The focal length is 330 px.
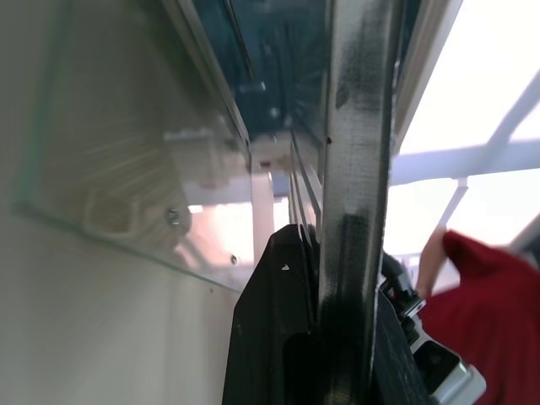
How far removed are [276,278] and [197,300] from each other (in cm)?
20.4

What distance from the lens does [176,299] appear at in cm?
21.9

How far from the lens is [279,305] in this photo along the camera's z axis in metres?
0.063

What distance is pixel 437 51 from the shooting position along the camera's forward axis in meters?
0.216

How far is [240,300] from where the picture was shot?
0.067 m

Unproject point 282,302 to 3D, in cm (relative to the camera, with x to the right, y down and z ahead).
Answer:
(0.2, 1.9, 6.4)

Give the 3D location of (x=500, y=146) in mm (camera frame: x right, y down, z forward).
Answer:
(687, -172, 982)

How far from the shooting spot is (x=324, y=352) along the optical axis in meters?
0.059

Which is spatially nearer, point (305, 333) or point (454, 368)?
point (305, 333)

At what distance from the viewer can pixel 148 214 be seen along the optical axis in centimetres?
19.3

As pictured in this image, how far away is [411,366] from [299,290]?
0.95 inches

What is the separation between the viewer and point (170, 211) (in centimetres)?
22.5

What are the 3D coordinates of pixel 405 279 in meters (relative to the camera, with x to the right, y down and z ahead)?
(0.114, 0.064, 0.279)

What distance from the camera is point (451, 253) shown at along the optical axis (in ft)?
2.885

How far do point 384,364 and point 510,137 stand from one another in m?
1.141

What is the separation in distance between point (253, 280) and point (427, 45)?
0.207 meters

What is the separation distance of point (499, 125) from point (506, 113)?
41 millimetres

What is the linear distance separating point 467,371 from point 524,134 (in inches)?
38.22

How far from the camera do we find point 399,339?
64mm
